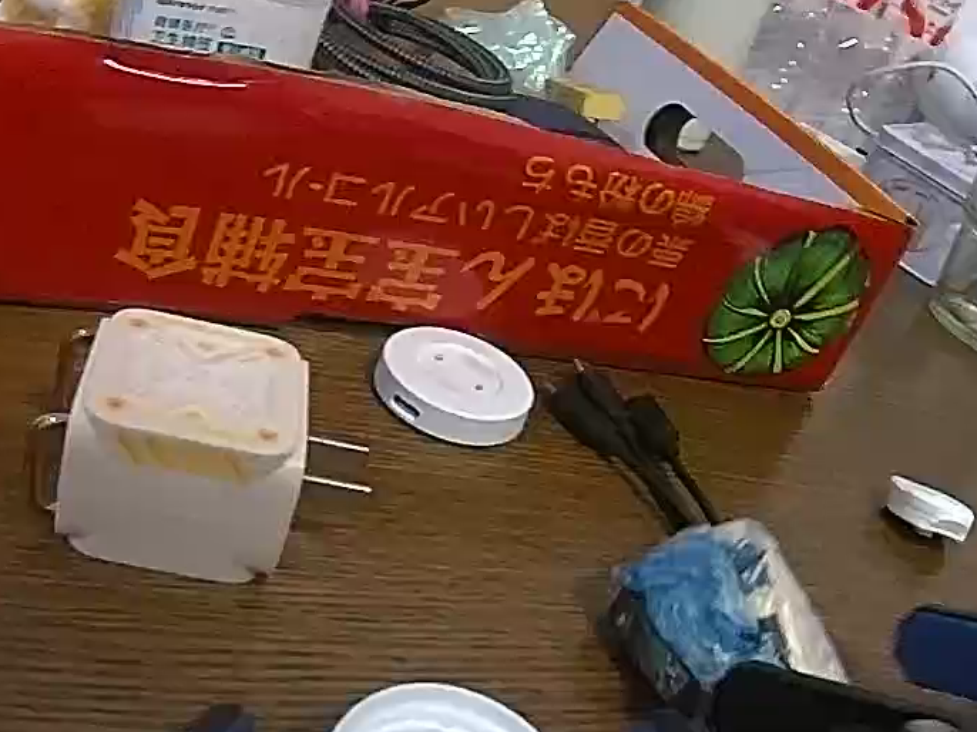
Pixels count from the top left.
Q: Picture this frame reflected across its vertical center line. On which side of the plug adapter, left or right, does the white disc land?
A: left
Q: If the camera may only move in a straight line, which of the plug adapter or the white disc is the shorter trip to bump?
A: the plug adapter
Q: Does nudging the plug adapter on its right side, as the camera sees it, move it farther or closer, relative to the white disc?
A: farther
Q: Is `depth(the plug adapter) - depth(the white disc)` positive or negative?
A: negative
